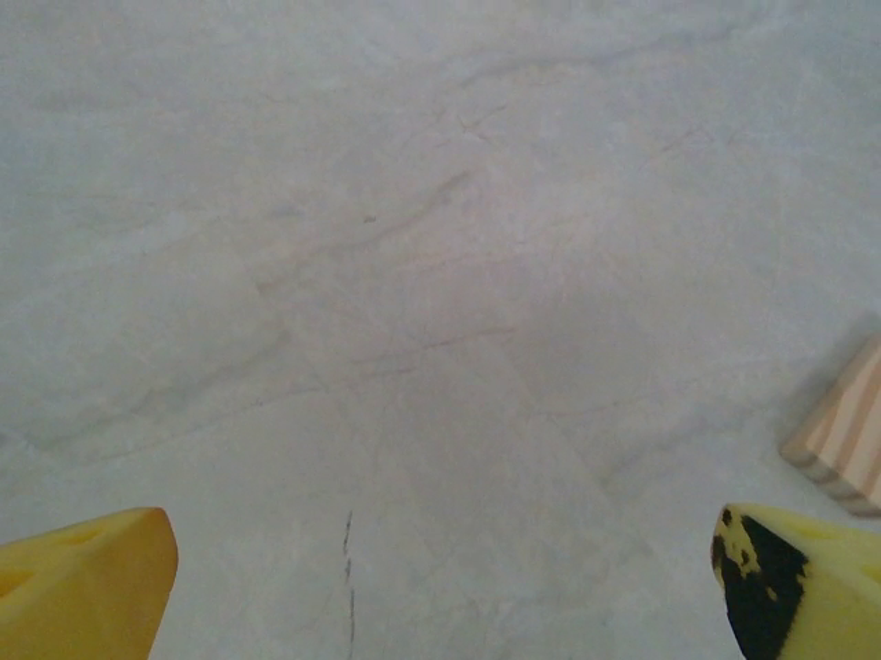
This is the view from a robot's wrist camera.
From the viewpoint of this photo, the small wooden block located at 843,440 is 6 in away.
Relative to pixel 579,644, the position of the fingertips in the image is higher.
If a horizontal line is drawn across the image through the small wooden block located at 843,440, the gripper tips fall below it.
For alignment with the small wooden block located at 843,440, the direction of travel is right.
